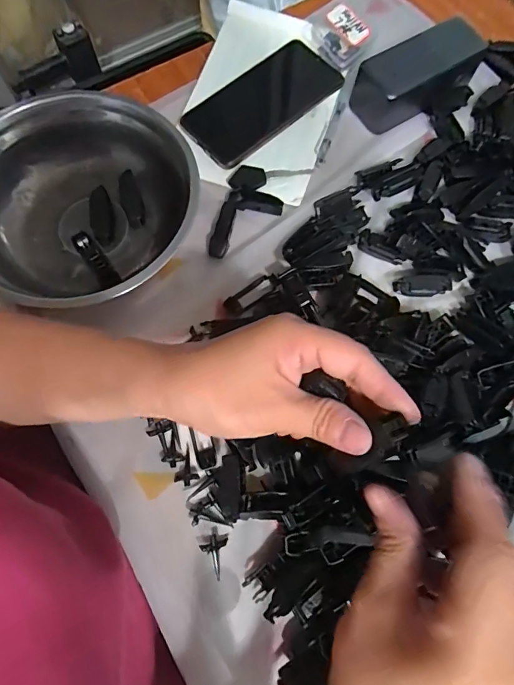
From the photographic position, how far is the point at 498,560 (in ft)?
0.47

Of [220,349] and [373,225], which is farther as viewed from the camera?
[373,225]

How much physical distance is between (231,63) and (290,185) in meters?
0.15

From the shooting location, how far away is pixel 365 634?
0.16 meters

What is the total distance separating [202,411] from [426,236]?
28.5 centimetres

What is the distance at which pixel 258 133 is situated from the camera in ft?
1.37

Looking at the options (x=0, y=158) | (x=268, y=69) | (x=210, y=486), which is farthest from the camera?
(x=268, y=69)

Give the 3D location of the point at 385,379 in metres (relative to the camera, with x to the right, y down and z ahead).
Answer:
(0.061, 0.018, 0.197)

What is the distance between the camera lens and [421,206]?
39.8cm

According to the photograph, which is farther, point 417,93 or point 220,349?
point 417,93

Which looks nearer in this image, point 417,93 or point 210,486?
point 210,486

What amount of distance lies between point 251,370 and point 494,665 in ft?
0.45

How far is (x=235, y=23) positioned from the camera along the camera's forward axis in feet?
1.46

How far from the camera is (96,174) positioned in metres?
0.40

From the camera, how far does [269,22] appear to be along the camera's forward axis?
1.459 ft

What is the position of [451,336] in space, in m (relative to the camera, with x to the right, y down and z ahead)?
(0.169, -0.005, 0.359)

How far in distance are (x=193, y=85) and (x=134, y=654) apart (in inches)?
19.69

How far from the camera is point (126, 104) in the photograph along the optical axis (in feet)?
1.20

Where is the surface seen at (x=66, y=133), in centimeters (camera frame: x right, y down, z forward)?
(-17.6, -19.2, 38.2)

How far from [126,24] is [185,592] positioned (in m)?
1.66

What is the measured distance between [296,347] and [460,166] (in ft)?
1.10

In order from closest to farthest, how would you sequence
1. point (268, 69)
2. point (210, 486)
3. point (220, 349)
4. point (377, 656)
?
point (377, 656) < point (220, 349) < point (210, 486) < point (268, 69)

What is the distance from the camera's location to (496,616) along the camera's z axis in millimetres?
138
